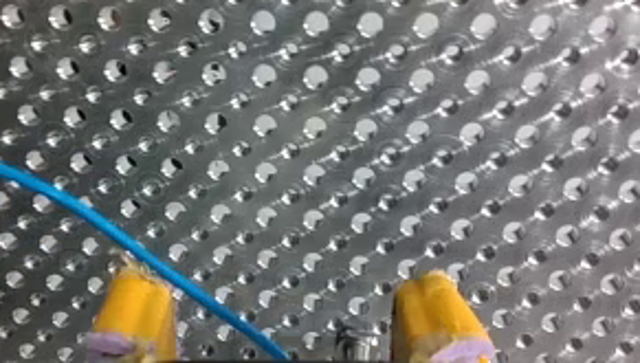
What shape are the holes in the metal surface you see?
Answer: round
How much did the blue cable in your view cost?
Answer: I can't tell the cable's price from this photo.
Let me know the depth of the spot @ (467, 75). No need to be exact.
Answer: 0.25 metres
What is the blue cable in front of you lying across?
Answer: a perforated metal surface
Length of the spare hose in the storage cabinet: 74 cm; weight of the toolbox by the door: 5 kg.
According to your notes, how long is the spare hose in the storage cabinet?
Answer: 74 cm
